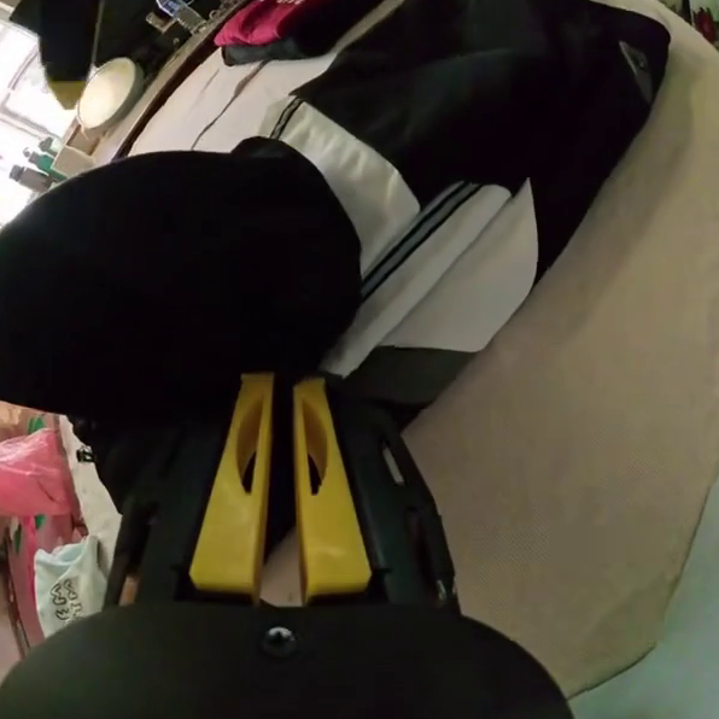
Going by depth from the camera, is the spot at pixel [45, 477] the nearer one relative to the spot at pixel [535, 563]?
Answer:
nope
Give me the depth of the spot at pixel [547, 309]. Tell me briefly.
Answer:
Somewhere near 0.203 meters.
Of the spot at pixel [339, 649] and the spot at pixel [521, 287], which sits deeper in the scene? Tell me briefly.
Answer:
My answer is the spot at pixel [521, 287].
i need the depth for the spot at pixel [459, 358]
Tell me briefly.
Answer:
Roughly 0.210 meters from the viewpoint.
